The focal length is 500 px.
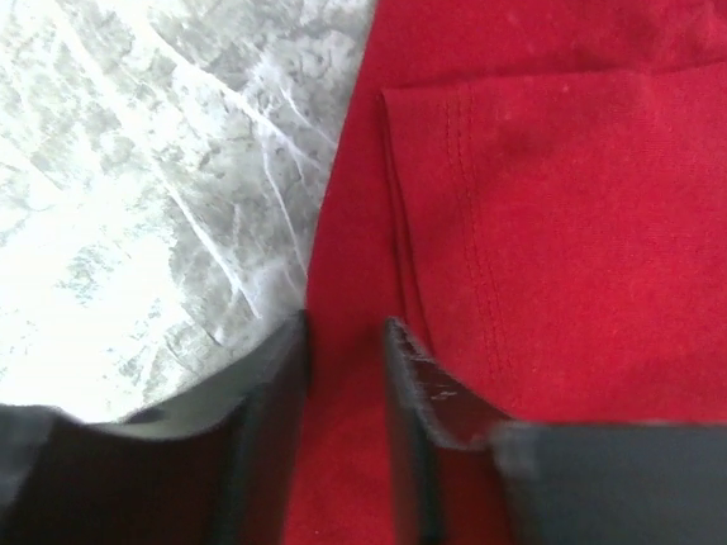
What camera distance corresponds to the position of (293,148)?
14.3 centimetres

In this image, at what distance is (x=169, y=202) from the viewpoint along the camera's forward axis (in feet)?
0.453

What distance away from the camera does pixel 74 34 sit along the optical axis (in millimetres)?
126

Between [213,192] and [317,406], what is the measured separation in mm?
71

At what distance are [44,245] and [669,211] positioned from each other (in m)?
0.192

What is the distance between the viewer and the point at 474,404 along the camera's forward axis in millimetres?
83

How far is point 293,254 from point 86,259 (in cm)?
5.7

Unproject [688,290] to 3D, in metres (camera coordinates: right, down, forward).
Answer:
(0.114, 0.006, 0.172)

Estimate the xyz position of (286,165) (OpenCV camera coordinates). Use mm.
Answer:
(-22, -31, 144)

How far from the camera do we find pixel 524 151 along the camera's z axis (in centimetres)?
15.0

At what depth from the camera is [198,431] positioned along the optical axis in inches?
2.53

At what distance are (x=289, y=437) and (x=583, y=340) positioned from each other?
0.352ft

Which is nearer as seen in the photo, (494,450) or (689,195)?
(494,450)

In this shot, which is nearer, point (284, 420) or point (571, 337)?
point (284, 420)

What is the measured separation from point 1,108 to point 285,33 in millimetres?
76

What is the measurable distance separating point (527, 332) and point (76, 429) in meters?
0.146

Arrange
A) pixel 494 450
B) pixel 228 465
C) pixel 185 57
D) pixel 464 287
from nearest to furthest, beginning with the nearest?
pixel 494 450, pixel 228 465, pixel 185 57, pixel 464 287

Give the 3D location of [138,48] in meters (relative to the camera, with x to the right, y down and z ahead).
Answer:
(-0.060, -0.059, 0.130)

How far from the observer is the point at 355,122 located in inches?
5.60

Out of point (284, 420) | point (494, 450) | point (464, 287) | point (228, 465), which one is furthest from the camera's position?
point (464, 287)

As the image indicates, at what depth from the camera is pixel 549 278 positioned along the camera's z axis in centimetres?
16.0

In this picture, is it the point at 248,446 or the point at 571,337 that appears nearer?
the point at 248,446

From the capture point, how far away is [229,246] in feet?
0.472
